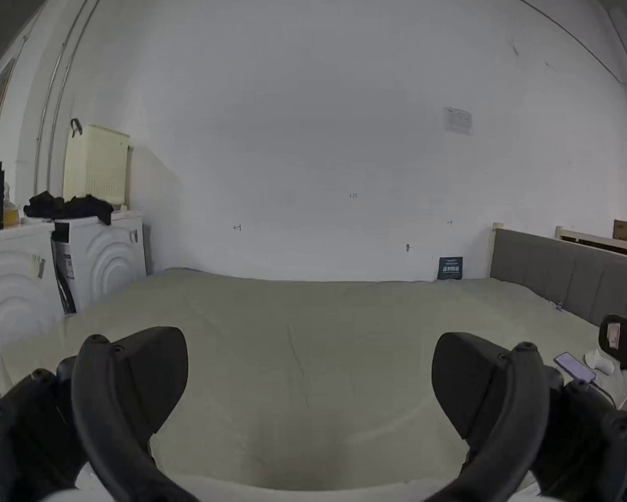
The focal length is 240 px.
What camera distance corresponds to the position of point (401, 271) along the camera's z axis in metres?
1.34

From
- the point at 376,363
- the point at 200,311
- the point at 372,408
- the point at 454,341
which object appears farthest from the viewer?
the point at 200,311

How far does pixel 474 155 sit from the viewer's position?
1.20 meters

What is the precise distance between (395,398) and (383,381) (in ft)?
0.21

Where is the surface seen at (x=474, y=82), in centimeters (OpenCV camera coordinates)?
(109.9, -109.5, 109.1)

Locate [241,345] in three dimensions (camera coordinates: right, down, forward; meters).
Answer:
(-0.209, 0.280, 0.657)

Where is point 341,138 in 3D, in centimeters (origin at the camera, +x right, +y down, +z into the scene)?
(15.3, -60.9, 120.3)

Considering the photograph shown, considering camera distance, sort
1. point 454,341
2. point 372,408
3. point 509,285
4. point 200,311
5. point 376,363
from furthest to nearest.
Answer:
point 509,285 > point 200,311 > point 376,363 > point 372,408 > point 454,341

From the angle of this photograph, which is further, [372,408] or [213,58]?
[213,58]

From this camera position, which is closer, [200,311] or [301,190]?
[200,311]

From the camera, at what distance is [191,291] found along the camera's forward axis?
3.279 ft

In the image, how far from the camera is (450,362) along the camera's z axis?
3.11 inches

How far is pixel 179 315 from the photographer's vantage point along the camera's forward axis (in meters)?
0.77

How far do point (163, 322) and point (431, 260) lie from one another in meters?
1.38

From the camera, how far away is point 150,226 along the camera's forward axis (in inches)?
52.00

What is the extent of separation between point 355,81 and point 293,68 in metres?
0.37

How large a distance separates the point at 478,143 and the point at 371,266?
41.42 inches

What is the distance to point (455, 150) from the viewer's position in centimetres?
119.8

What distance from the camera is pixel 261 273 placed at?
1351 millimetres

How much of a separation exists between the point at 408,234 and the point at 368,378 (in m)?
0.96

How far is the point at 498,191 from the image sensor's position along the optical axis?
4.060 ft

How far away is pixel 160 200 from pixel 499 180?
219.8 centimetres

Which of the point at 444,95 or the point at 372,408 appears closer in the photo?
the point at 372,408
